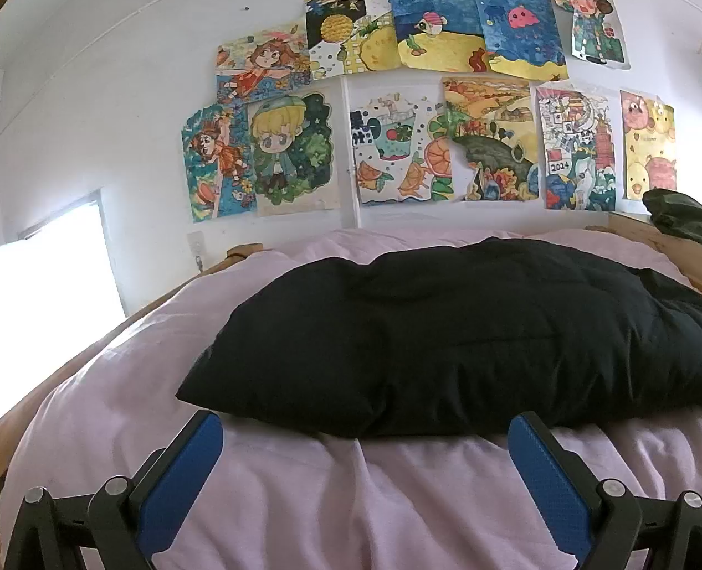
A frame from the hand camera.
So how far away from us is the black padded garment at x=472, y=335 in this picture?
201 millimetres.
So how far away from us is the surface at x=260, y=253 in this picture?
737 millimetres.
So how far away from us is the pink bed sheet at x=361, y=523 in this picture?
155 millimetres.
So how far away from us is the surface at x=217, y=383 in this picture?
216 millimetres.
